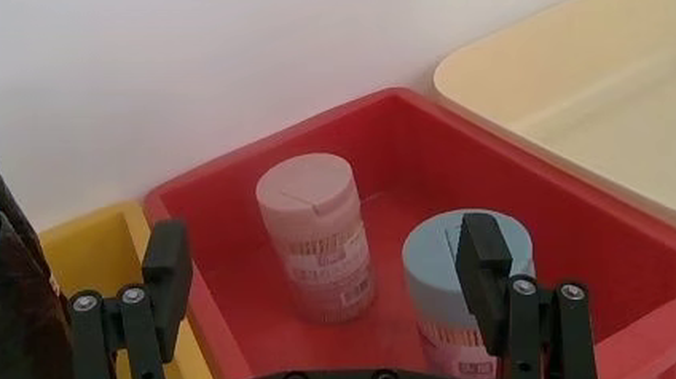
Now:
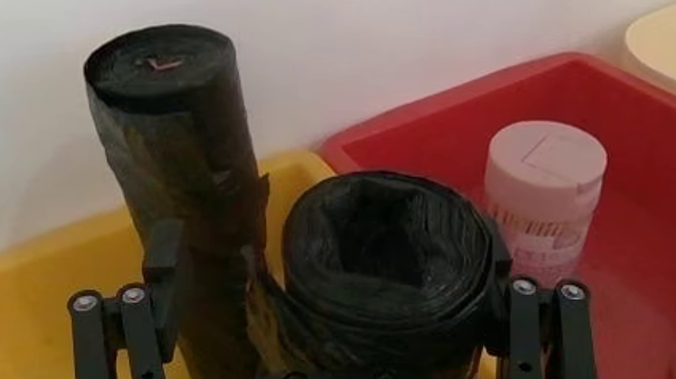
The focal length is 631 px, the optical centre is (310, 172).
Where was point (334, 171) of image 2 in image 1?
[146, 219]
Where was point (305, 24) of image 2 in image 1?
[126, 94]
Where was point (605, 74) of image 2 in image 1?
[410, 103]
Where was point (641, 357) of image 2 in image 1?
[419, 360]
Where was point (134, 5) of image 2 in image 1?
out of view
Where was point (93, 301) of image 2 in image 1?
on the gripper
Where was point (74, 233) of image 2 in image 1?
out of view
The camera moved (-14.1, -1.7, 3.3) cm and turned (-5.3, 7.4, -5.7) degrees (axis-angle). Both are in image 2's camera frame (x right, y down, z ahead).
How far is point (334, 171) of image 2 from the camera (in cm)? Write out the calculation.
In image 1: (146, 219)
Lens distortion: small
Corrected for the turn = (146, 219) rotated by (5.3, -7.4, 5.7) degrees = (55, 140)
Disparity in x = 55 - 334 = -279 px
Pixels from centre = 55 - 310 = -255 px
Depth = (focal length × move right - pixels from centre × move ahead) / disparity = (631 × (-14.1) - (-255) × 3.3) / (-279) = (-8897.1 - (-841.5)) / (-279) = -8055.6 / (-279) = 28.9 cm
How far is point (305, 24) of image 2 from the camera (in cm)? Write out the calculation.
In image 1: (126, 94)
Lens distortion: small
Corrected for the turn = (126, 94) rotated by (5.3, -7.4, 5.7) degrees = (42, 5)
Disparity in x = 42 - 305 = -263 px
Pixels from centre = 42 - 310 = -268 px
Depth = (focal length × move right - pixels from centre × move ahead) / disparity = (631 × (-14.1) - (-268) × 3.3) / (-263) = (-8897.1 - (-884.4)) / (-263) = -8012.7 / (-263) = 30.5 cm
